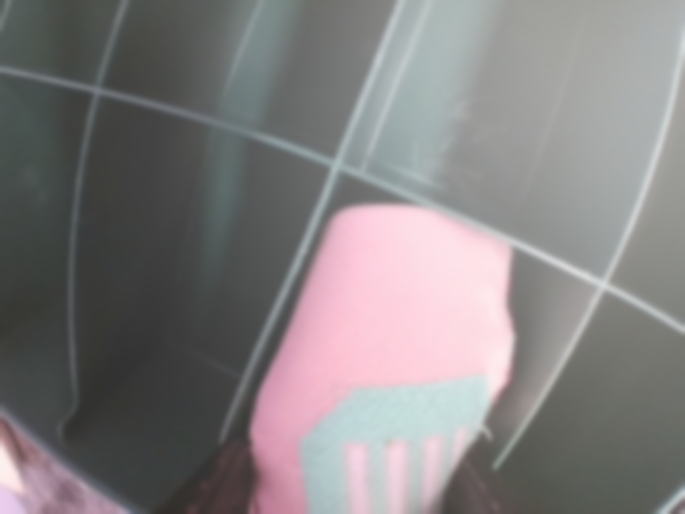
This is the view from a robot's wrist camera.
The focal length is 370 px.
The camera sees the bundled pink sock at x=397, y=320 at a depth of 68 millimetres.
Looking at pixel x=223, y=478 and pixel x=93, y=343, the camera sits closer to pixel x=223, y=478.
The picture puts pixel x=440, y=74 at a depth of 116 millimetres.
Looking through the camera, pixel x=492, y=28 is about 107 millimetres away.
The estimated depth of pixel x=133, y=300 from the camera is 126 millimetres.
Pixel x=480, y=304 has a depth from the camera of 70 millimetres.
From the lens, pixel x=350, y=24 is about 114 millimetres away.
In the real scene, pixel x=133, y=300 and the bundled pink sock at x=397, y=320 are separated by 106 millimetres, point to point.
